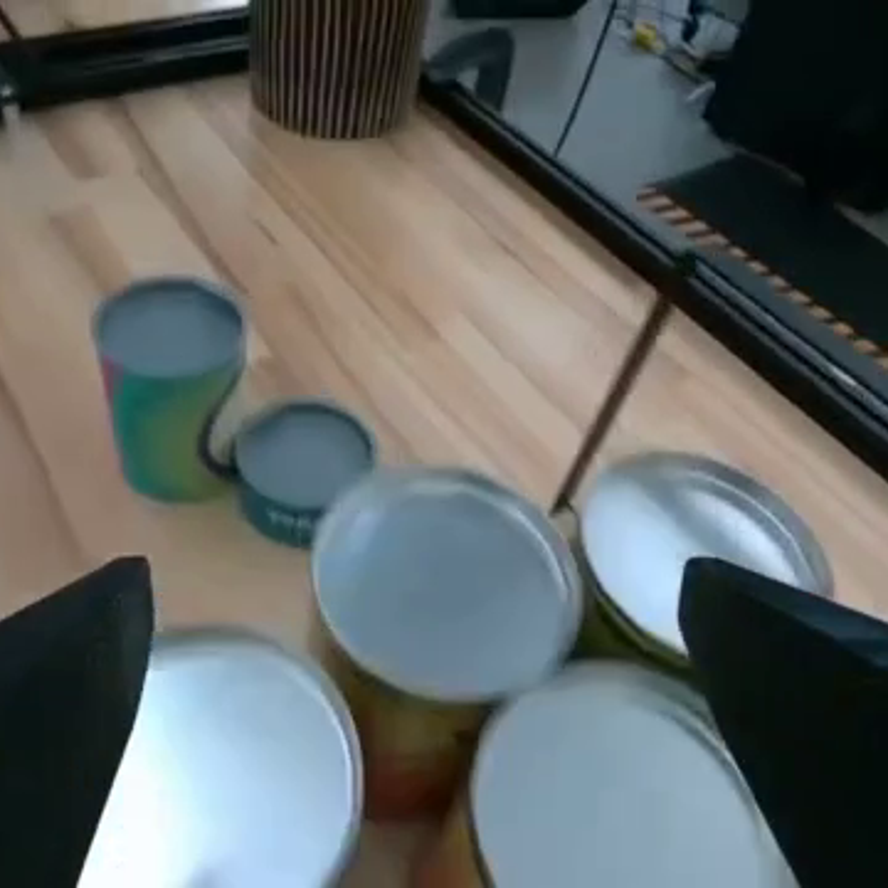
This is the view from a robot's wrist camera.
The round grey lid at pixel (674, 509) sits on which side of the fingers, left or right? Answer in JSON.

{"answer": "right"}

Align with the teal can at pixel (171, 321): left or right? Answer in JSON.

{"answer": "left"}

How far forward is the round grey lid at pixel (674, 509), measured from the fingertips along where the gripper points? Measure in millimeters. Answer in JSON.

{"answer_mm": 107}

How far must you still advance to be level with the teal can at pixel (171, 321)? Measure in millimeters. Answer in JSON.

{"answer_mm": 252}

